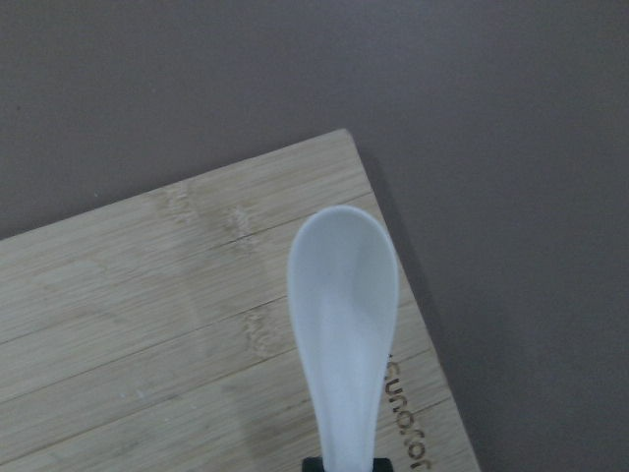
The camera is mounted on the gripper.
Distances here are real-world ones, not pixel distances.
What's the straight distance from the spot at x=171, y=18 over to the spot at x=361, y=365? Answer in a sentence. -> The direct distance between the spot at x=171, y=18 and the spot at x=361, y=365 works out to 19.3 centimetres.
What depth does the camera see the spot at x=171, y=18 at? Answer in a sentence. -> From the lens, the spot at x=171, y=18 is about 23.1 centimetres away.
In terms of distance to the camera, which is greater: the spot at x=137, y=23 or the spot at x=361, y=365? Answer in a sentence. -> Between the spot at x=137, y=23 and the spot at x=361, y=365, the object deeper in the scene is the spot at x=137, y=23.
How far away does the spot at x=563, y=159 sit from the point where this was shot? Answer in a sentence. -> The camera is separated from the spot at x=563, y=159 by 24.3 centimetres.
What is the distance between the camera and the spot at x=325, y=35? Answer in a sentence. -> From where the picture was taken, the spot at x=325, y=35 is about 23.9 centimetres away.
